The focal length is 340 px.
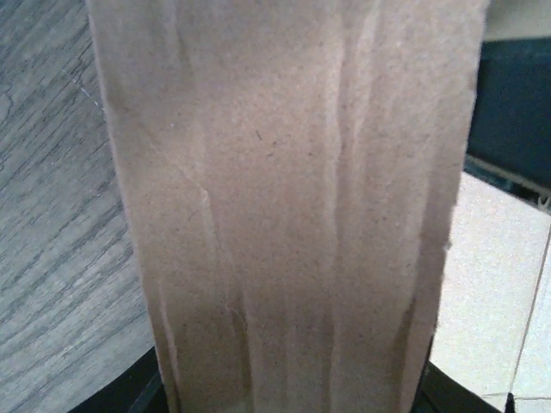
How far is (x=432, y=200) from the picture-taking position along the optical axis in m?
0.044

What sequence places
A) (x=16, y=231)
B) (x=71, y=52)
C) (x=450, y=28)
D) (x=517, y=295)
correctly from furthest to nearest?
(x=517, y=295) → (x=16, y=231) → (x=71, y=52) → (x=450, y=28)

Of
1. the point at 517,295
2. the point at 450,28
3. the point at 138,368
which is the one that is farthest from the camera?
the point at 517,295

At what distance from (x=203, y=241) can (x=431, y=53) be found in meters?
0.040

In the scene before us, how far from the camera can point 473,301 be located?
0.569 feet

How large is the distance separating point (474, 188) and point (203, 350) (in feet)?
0.473

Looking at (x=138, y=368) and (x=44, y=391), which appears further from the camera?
(x=44, y=391)

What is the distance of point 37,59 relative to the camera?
0.421ft

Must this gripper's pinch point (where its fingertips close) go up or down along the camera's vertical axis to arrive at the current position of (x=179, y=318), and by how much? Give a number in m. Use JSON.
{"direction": "up", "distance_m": 0.017}

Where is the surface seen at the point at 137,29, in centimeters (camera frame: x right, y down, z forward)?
(-1.9, -2.3, 4.4)

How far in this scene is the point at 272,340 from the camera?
0.056m

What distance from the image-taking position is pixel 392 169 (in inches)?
1.75

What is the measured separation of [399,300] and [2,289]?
0.187 metres

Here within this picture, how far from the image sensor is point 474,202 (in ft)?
0.510

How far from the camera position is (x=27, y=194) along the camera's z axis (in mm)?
145

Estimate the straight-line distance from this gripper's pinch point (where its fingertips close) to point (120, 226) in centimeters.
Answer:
9.5

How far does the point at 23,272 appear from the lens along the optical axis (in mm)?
157

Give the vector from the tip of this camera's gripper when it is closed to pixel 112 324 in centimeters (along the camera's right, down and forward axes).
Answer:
(-8.4, 2.3, 7.3)

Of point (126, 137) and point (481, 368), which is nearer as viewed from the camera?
point (126, 137)

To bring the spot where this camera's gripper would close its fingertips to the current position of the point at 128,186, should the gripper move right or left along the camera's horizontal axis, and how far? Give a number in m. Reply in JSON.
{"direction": "left", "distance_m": 0.023}

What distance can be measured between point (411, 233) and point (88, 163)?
0.458ft

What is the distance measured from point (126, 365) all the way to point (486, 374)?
0.659 ft

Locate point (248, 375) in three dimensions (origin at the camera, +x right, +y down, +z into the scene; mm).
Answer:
(-5, 29, 59)

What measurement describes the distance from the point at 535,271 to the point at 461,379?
0.075 meters

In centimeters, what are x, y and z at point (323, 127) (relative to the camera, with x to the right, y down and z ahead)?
(0.6, -1.1, 4.5)

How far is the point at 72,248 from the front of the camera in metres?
0.154

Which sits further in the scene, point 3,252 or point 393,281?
point 3,252
